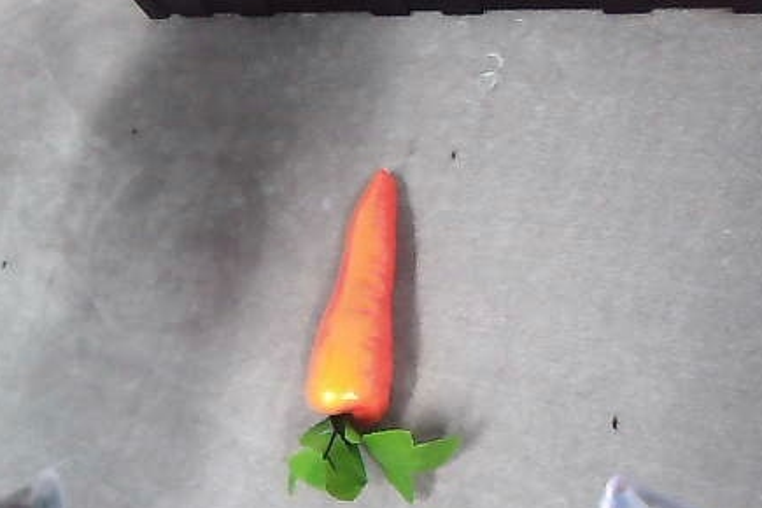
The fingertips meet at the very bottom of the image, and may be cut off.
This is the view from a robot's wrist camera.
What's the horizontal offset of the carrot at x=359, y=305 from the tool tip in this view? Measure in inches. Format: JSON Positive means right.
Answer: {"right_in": 0.4}
